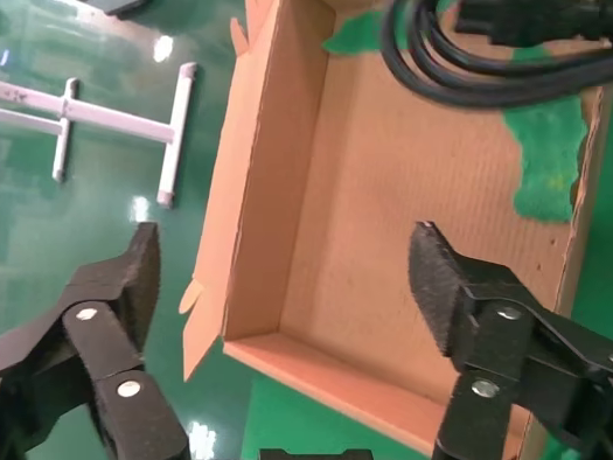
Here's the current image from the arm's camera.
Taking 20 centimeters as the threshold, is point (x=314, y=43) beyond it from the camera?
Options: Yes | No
Yes
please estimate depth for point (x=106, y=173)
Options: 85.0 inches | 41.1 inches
85.0 inches
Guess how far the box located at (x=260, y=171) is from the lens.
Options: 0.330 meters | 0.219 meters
0.330 meters
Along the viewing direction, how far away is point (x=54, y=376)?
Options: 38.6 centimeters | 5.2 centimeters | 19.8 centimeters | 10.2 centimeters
10.2 centimeters
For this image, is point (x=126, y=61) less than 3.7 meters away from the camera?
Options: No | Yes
Yes
